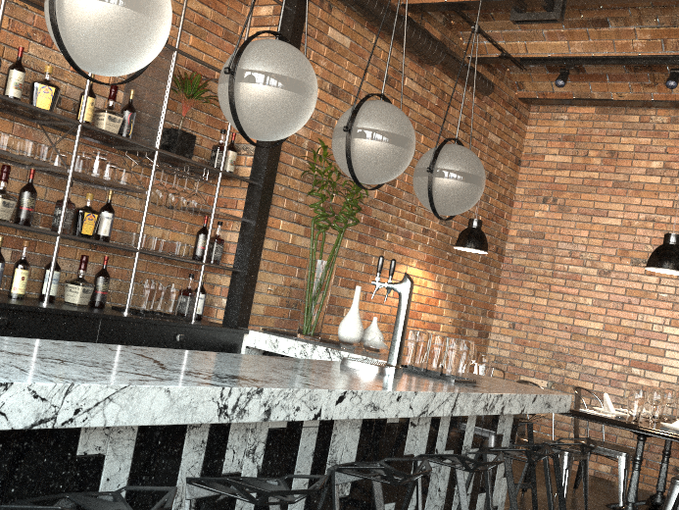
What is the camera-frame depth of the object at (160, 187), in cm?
499.1
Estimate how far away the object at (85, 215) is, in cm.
469.9
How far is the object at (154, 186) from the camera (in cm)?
517.7
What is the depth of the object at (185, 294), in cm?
543.6
